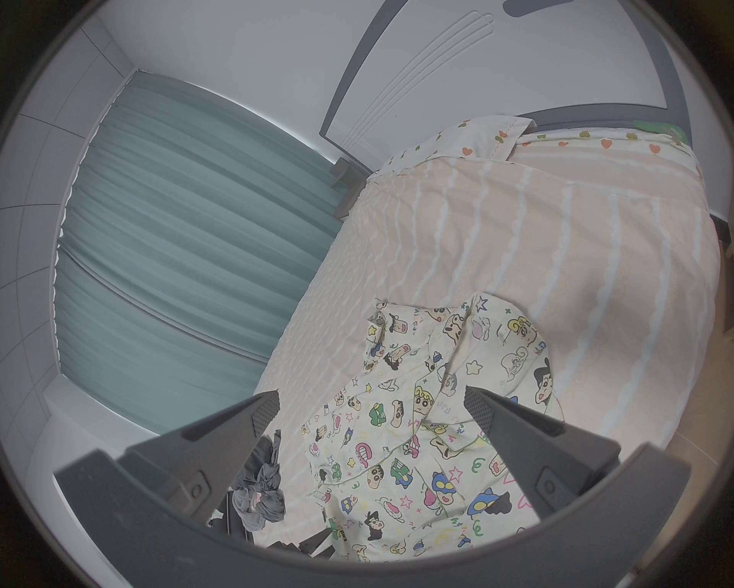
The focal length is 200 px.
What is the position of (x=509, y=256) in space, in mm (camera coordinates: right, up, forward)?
(228, 61, 271)

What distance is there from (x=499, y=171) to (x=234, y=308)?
176.9 cm

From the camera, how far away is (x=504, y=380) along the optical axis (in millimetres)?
203

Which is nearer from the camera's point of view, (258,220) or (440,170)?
(440,170)

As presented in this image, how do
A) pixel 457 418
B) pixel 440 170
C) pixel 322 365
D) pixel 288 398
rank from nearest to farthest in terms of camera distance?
pixel 457 418 < pixel 440 170 < pixel 322 365 < pixel 288 398

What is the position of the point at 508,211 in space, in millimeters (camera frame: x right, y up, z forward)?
(238, 139, 273)

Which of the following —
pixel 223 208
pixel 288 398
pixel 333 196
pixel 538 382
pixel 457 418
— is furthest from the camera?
pixel 333 196

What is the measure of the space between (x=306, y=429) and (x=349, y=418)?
0.799 ft

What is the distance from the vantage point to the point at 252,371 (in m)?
1.584

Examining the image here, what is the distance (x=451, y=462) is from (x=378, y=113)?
41.78 inches

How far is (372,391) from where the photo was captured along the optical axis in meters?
0.398

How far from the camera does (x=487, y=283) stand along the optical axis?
0.292 m

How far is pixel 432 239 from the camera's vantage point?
0.404 meters

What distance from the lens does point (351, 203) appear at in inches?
50.47

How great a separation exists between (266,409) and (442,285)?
36.6 centimetres

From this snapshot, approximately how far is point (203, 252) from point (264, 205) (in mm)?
579

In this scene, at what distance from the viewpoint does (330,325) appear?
744 millimetres

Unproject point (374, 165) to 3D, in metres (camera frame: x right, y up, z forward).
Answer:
(0.049, 0.772, 1.065)

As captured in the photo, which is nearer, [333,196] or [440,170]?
[440,170]

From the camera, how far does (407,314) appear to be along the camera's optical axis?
1.260 feet

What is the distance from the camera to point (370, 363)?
428 millimetres

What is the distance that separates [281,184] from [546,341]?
5.515ft
